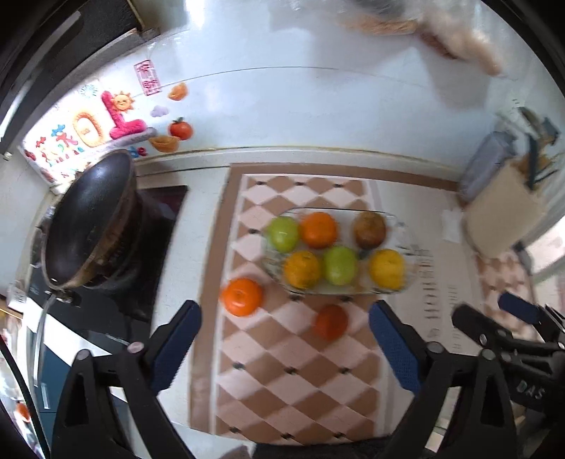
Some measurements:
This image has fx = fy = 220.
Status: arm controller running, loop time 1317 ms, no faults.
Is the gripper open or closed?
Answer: The gripper is open.
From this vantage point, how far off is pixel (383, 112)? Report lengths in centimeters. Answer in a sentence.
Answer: The distance from the camera to pixel (383, 112) comes out to 34.5 centimeters.
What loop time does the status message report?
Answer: 1317 ms
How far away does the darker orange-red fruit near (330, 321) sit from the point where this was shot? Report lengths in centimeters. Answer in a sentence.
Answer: The depth of the darker orange-red fruit near (330, 321) is 28.0 centimeters.
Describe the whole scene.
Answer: A kitchen counter with a brown and white diamond-patterned mat is seen from above, with a clear plate of colourful round fruit on it and more fruit lying on the mat. A dark pan sits by a black stovetop on the left, and a container of utensils stands on the right. The wall behind is pale and shiny, with cartoon stickers on its left side, and black gripper parts show at the bottom.
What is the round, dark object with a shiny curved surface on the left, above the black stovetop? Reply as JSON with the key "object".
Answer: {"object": "wok"}
